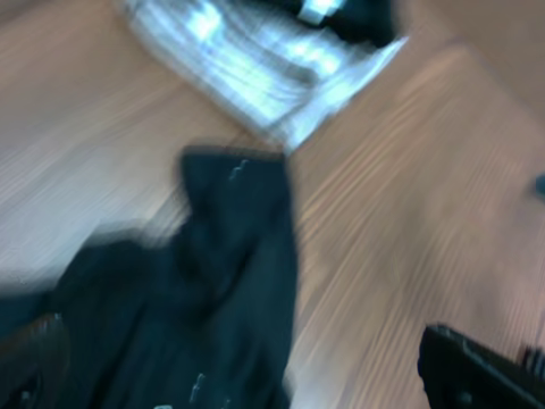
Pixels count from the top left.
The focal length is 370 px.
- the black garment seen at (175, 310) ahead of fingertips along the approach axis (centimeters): 17.3
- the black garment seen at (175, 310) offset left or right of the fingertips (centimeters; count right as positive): -6.0
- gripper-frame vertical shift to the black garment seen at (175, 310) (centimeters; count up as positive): -14.8
